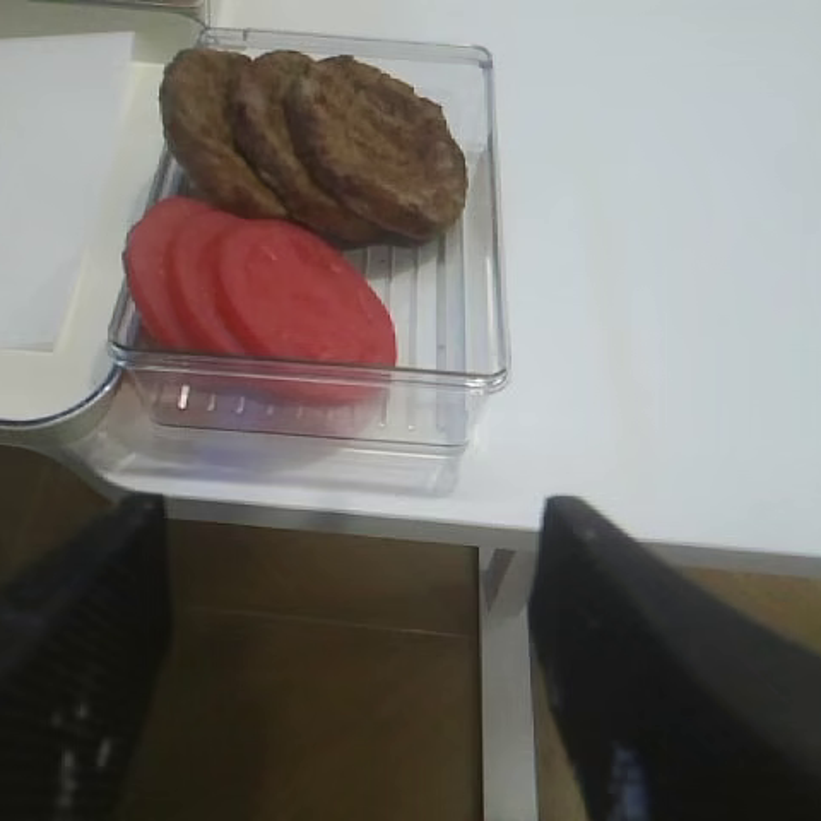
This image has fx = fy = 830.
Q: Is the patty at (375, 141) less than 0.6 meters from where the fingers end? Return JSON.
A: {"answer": true}
